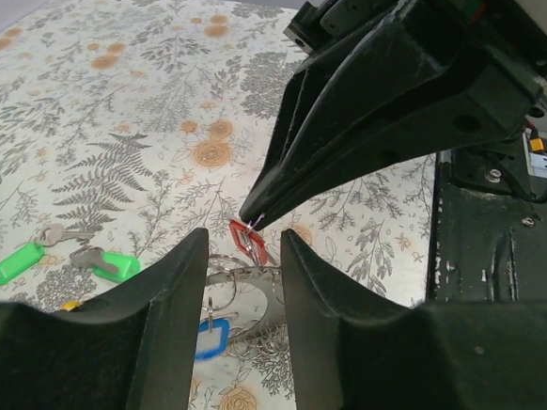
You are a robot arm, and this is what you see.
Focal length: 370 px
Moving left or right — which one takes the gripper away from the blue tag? right
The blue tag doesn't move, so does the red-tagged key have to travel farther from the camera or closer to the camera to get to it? farther
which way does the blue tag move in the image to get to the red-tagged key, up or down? up
